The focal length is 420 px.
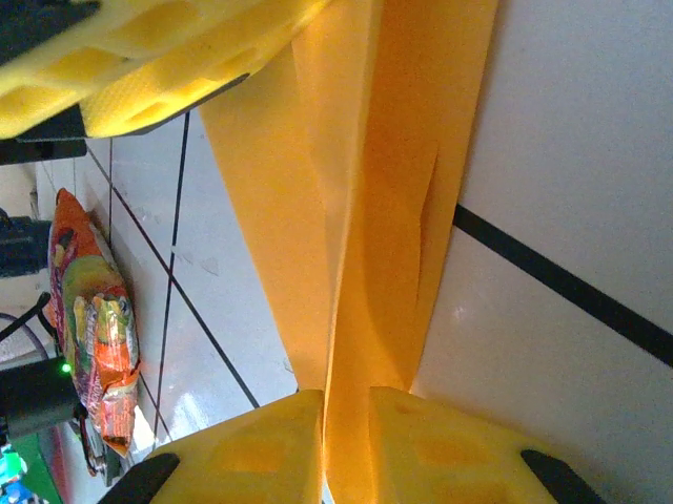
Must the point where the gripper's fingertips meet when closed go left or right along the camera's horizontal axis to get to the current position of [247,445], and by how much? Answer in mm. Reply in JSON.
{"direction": "left", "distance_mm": 17}

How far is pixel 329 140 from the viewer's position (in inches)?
3.82

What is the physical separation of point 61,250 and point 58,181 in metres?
0.18

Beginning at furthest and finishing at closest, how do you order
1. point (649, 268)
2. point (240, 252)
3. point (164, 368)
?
point (164, 368)
point (240, 252)
point (649, 268)

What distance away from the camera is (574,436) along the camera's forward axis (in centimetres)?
6.7

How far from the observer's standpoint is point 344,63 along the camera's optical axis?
0.09 meters

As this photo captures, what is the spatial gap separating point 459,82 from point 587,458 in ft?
0.22

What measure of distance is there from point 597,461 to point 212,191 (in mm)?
135

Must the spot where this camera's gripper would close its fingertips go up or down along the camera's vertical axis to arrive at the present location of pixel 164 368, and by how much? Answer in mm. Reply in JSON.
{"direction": "down", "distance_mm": 27}

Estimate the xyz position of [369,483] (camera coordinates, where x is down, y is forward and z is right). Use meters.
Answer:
(0.056, 0.101, 0.008)

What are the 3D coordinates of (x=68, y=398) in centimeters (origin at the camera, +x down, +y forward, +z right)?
(13.2, 38.1, -24.7)

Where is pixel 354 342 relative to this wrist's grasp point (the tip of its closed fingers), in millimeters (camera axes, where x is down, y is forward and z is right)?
(-15, 1, 2)

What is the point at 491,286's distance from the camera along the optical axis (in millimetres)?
75

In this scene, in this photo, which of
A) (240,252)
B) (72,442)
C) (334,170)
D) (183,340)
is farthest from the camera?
(72,442)

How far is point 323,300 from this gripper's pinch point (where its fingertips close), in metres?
0.03

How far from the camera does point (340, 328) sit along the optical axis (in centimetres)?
9.5

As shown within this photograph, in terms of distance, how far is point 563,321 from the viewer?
0.07 meters

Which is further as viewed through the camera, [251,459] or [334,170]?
[334,170]

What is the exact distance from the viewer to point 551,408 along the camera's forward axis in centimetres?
6.9

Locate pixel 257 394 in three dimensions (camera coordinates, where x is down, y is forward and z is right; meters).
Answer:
(0.049, 0.148, -0.028)

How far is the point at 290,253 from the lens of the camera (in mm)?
120

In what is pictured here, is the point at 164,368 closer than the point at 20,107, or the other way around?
the point at 20,107

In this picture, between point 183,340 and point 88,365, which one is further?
point 88,365

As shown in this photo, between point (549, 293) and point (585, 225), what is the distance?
12mm

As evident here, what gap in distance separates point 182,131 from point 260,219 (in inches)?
2.56

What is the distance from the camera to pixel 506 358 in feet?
0.24

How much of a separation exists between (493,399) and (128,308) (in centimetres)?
21.5
